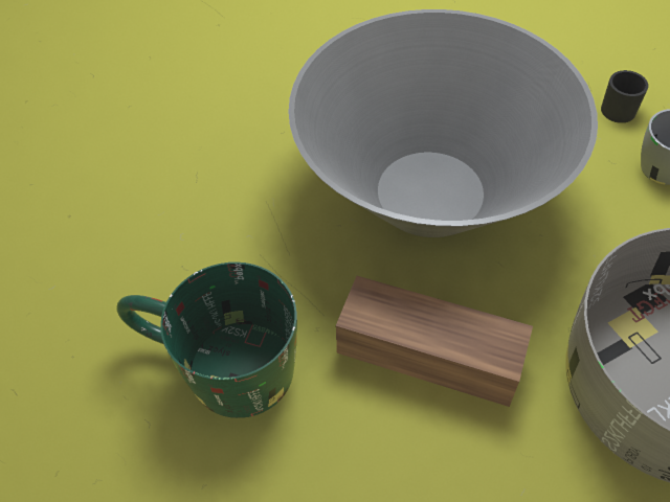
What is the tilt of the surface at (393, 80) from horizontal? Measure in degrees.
57
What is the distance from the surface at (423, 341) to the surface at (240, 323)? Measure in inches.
5.2
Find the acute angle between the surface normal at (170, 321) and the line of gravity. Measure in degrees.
87
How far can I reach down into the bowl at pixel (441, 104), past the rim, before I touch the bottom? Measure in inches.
3.6
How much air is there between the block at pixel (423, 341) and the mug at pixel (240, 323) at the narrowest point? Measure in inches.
1.0
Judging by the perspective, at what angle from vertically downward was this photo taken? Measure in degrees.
36
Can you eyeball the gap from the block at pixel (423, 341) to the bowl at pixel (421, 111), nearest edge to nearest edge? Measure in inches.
1.6
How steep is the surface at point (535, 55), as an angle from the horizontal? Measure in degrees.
58
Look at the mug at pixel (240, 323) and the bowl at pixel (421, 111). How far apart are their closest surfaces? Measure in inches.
2.6
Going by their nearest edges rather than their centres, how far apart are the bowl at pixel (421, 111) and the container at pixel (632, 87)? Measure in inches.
3.6
